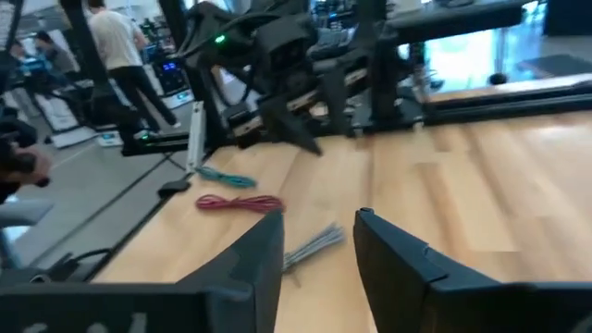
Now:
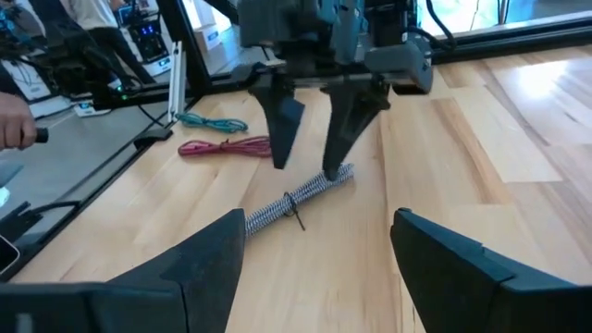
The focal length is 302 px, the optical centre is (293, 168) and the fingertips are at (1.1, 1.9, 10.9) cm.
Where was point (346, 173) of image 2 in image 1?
[338, 237]
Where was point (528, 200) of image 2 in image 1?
[487, 267]
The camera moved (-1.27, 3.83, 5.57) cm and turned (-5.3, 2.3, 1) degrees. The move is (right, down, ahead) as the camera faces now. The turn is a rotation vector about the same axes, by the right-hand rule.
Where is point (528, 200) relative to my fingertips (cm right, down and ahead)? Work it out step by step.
Same point in image 1: (487, 267)
Lens distortion: small
With the camera's turn undone = (487, 267) rotated by (5.3, -2.3, -1) degrees = (467, 232)
Disparity in x = 467 - 528 = -61 px
Pixels from centre = 467 - 293 = 174 px
Depth = (focal length * move right - pixels from centre * move ahead) / disparity = (302 * (-1.27) - 174 * 5.57) / (-61) = (-383.54 - 969.18) / (-61) = -1352.72 / (-61) = 22.2 cm
Right of the camera: about 17.5 cm
Down from the camera: about 2.4 cm
Offset = (right, down, depth) - fingertips = (17.5, 2.4, 22.2) - (1.1, 1.9, 10.9) = (16.4, 0.5, 11.3) cm
Is that point where the fingertips would close? no
